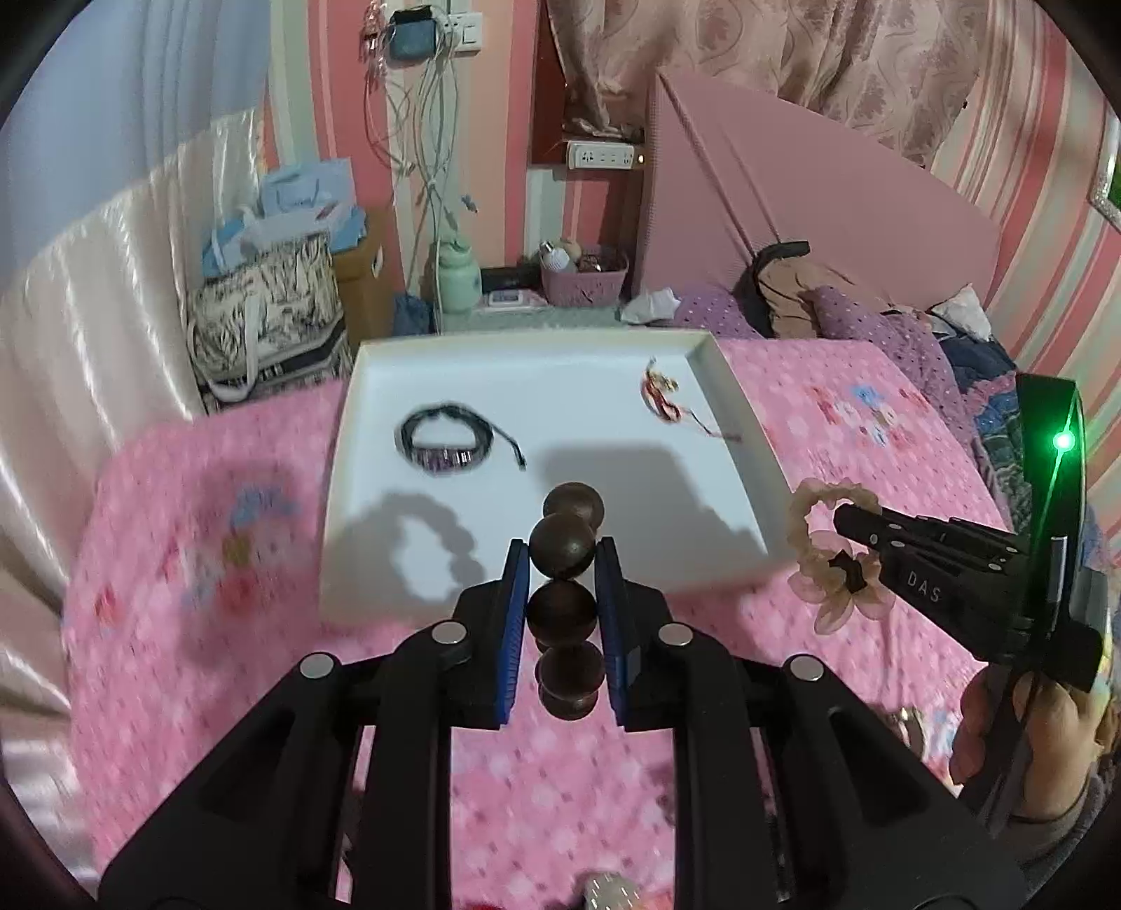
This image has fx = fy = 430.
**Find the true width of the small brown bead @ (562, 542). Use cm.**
1.7 cm or so.

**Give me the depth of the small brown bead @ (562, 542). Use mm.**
112 mm.

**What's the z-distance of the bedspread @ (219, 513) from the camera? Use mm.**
Somewhere near 263 mm.

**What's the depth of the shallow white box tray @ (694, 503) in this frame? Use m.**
Approximately 0.319 m.

